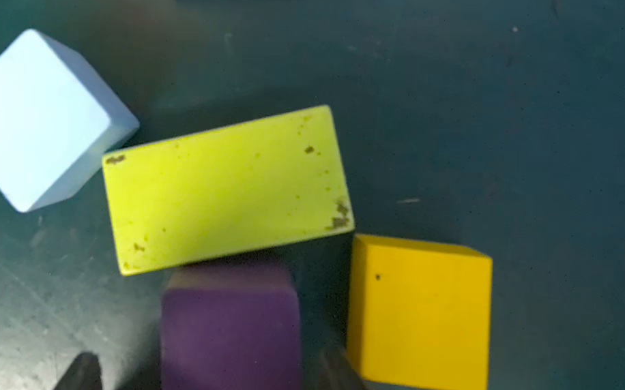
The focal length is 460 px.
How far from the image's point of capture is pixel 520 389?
0.14m

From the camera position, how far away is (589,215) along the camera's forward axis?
5.65 inches

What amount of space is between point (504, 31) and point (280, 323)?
0.10m

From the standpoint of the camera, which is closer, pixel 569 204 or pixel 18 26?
pixel 18 26

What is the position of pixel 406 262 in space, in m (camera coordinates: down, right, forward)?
(0.014, 0.020, 0.120)

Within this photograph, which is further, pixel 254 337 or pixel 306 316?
pixel 306 316

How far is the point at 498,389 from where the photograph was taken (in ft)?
0.47

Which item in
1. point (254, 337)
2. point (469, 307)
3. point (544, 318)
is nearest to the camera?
point (254, 337)

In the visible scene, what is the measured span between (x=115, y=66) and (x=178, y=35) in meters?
0.02

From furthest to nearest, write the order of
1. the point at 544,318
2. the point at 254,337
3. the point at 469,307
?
the point at 544,318, the point at 469,307, the point at 254,337

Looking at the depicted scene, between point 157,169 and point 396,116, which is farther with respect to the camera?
point 396,116

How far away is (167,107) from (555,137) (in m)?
0.10

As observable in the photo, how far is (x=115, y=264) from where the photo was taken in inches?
4.90

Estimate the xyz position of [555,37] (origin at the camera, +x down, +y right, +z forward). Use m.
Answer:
(-0.041, 0.063, 0.139)

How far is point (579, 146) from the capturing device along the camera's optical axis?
5.59 inches

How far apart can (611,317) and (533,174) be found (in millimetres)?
38

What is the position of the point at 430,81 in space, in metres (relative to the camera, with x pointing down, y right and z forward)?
(-0.030, 0.030, 0.134)

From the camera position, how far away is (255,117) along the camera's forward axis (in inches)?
5.02

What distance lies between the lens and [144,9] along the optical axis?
4.73 inches

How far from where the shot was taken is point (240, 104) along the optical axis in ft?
0.41

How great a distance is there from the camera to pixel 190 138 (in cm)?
11.1

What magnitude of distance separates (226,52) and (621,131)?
0.11m
